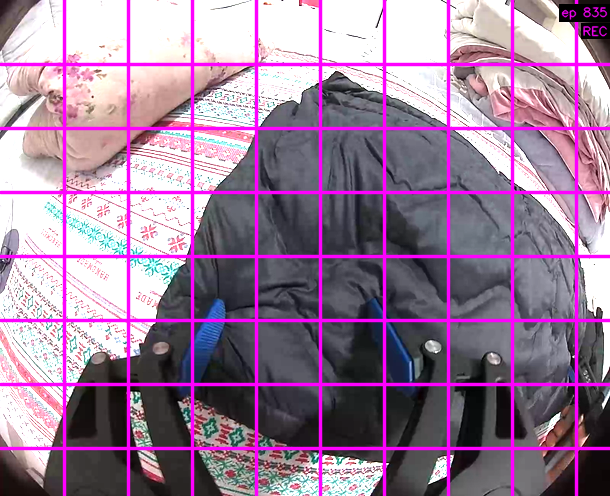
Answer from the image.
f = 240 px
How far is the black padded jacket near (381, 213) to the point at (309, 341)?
8.1 cm

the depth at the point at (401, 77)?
39.7 cm

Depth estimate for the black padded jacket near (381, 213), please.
12.9 cm

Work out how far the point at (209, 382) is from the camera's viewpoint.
10.3 cm

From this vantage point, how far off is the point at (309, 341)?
11.3 cm

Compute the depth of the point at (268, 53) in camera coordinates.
29.9 cm

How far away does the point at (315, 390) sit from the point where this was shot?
9.7 cm

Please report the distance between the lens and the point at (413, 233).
12.0 cm

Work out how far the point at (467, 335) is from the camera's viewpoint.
9.8 cm

